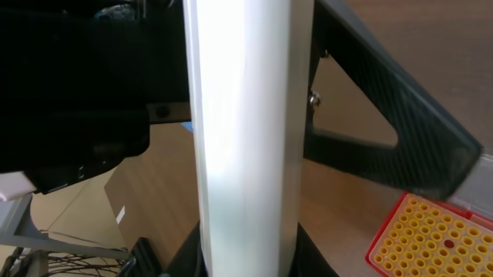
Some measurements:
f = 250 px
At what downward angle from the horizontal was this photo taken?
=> 42 deg
